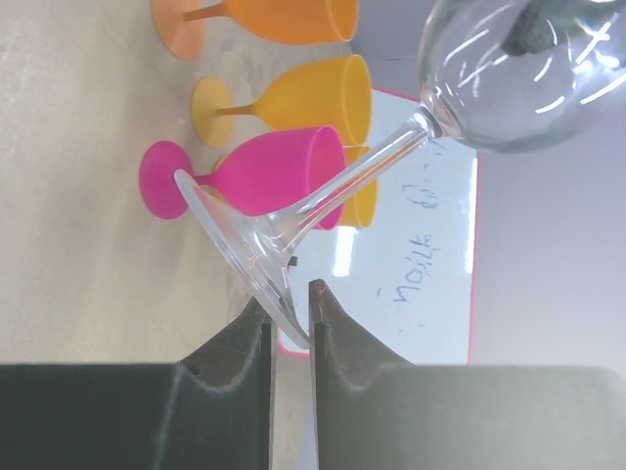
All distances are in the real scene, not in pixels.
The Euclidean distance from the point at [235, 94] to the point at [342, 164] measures 20 centimetres.
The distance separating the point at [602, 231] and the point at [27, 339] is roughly 77 centimetres.
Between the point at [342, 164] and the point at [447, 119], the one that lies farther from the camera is the point at [342, 164].
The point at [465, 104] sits 14 centimetres from the camera.
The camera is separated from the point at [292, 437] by 70 centimetres.
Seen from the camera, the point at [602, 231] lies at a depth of 69 centimetres.
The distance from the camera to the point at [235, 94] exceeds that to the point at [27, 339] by 21 centimetres.
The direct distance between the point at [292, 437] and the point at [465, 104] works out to 68 centimetres.
